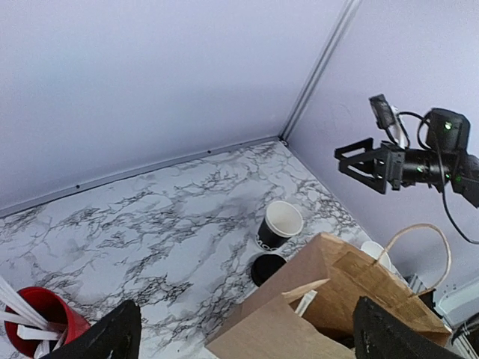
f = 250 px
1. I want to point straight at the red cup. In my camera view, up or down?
down
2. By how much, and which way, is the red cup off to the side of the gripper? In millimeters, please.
304 to the left
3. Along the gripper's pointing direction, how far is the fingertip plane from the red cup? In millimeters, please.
109
